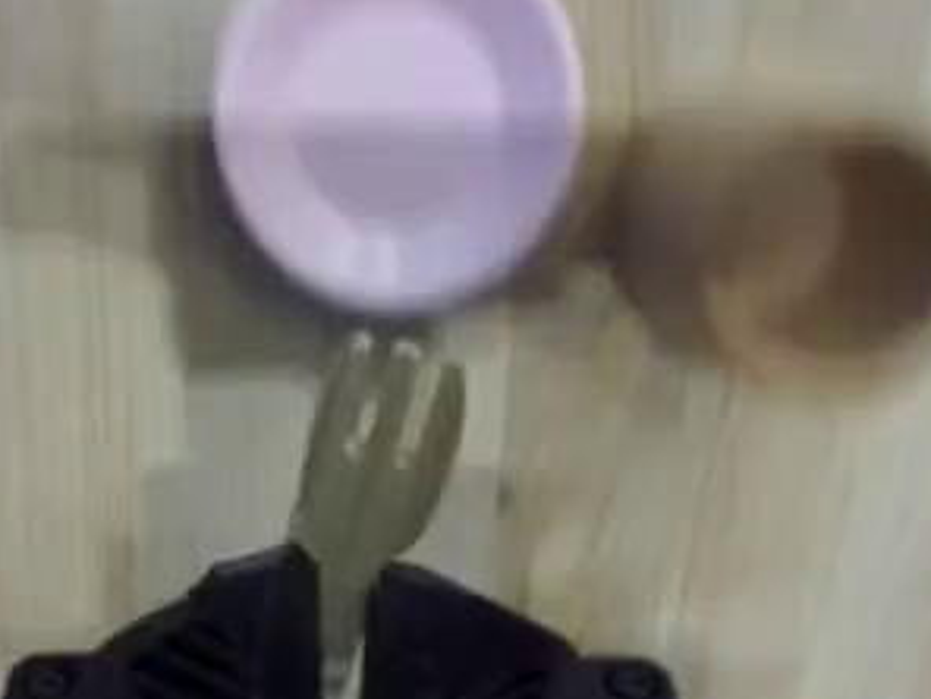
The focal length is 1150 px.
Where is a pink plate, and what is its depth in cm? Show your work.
Pixel: (401, 105)
Edges: (218, 141), (577, 141)
Apparent size = 577 - 218 = 359 px
True size ≈ 7.8 cm
Distance = focal length · true size / apparent size = 1150 · 7.8 / 359 = 25.0 cm
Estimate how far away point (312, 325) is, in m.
0.27
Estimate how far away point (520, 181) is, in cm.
25.7
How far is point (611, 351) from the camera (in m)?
0.28
